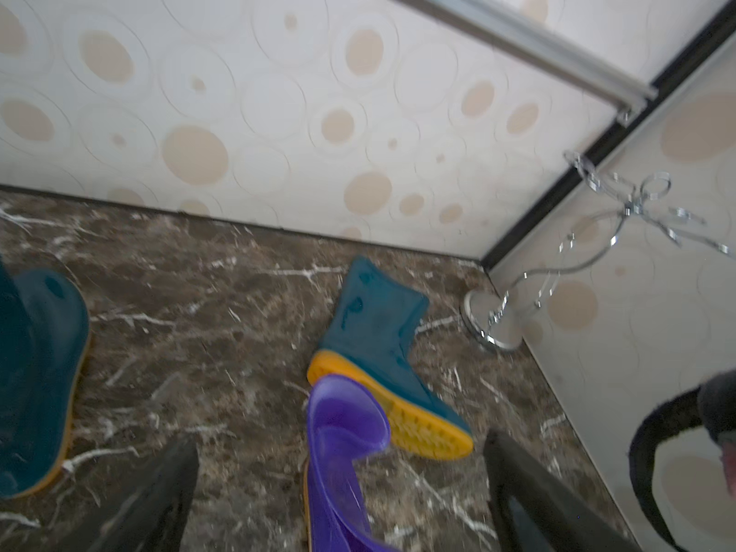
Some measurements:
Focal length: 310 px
depth of the spot at pixel 198,20 = 14.9 inches.
sensor-to-spot at pixel 421,111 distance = 21.8 inches.
estimated 3D distance, the spot at pixel 312,27 to the spot at pixel 519,291 = 28.8 inches.
the spot at pixel 79,222 distance from viewpoint = 17.5 inches.
the spot at pixel 519,291 camera depth = 33.6 inches.
the spot at pixel 312,27 distance to camera = 16.5 inches.
